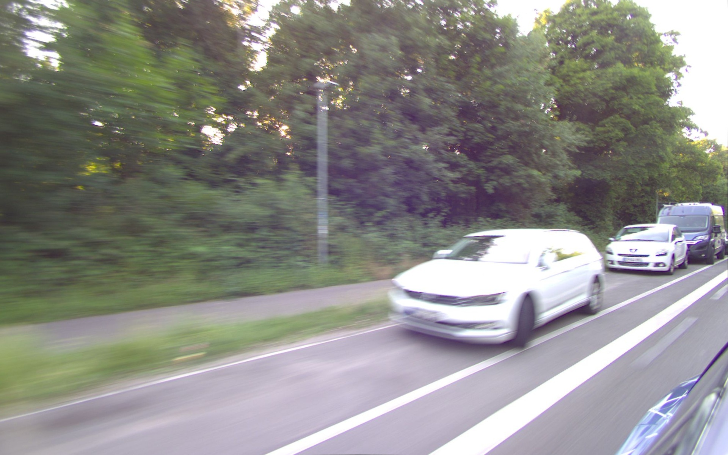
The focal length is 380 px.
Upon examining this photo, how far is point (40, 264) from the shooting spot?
7.06 m

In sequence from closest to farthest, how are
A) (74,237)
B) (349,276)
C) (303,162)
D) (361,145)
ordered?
(74,237), (349,276), (361,145), (303,162)

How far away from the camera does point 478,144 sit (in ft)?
66.6

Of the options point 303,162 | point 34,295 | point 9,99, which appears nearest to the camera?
point 9,99

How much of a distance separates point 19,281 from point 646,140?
3782 cm

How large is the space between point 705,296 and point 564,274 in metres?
4.92

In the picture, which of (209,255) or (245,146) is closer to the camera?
(209,255)

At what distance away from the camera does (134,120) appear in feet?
25.4

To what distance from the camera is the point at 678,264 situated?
14405mm

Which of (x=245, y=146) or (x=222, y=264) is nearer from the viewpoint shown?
(x=222, y=264)

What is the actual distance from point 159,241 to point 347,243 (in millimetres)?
5015

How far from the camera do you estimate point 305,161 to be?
16.9 m

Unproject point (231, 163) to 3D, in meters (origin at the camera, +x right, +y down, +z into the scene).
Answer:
(-5.55, -2.49, 16.33)

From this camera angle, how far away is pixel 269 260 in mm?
9674

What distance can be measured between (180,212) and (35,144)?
3417 mm

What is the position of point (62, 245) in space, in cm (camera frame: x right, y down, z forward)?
(-580, 43, 736)

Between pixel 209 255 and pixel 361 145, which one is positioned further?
pixel 361 145

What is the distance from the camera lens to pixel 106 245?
833 centimetres

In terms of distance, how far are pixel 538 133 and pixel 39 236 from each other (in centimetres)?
1930

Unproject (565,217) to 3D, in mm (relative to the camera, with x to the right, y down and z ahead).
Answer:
(12292, -347, 22423)

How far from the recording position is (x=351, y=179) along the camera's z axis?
41.0ft

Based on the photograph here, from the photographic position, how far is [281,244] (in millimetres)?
10251

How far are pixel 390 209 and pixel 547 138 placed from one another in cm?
1004
